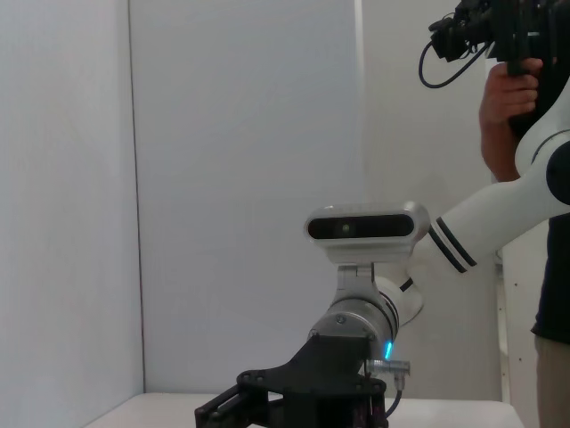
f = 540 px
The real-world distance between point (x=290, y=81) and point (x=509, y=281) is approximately 107.6 centimeters.
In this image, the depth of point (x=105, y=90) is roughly 80.6 centimeters.
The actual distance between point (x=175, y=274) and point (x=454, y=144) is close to 89.9 centimeters.
